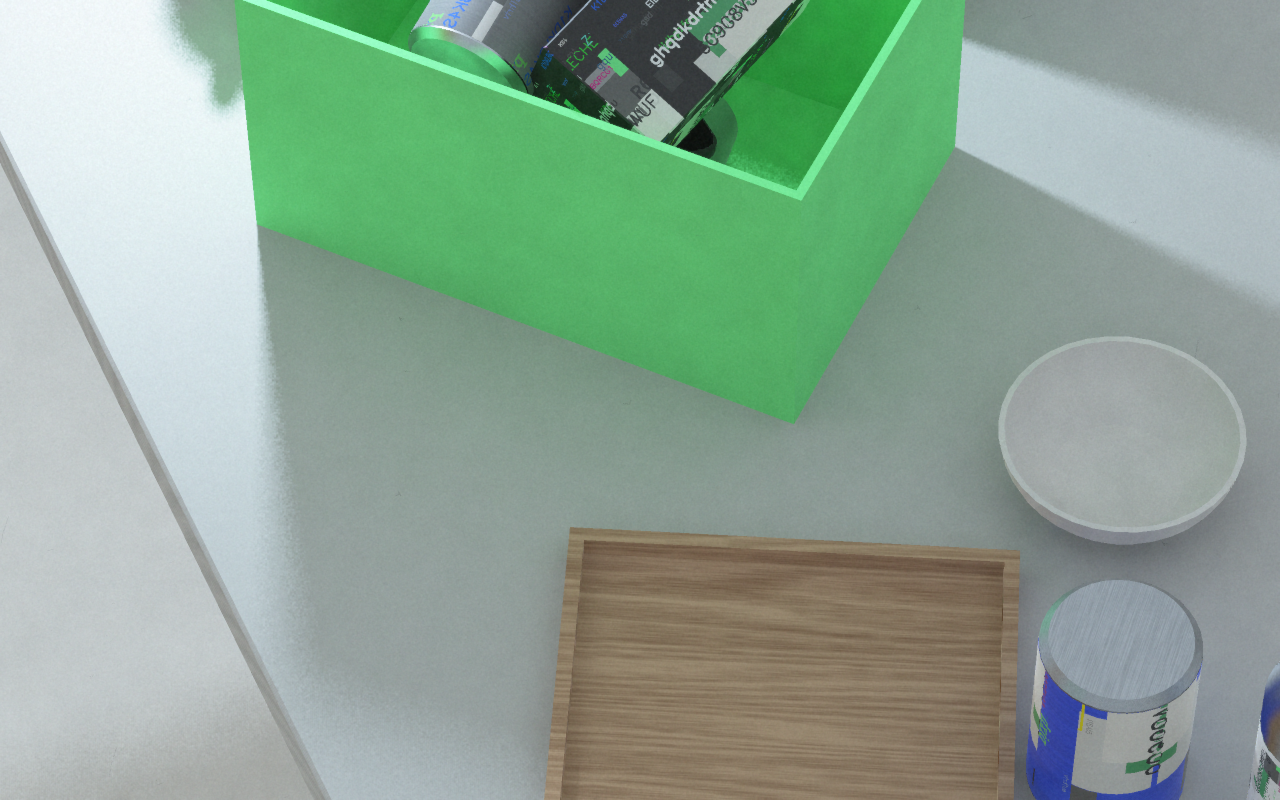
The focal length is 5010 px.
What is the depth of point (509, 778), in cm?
233.6
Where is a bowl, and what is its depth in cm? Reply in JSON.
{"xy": [1121, 439], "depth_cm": 245.2}
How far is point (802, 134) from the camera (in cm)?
257.6
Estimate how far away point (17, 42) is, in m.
2.621
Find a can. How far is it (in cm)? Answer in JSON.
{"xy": [1113, 694], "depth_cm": 223.0}
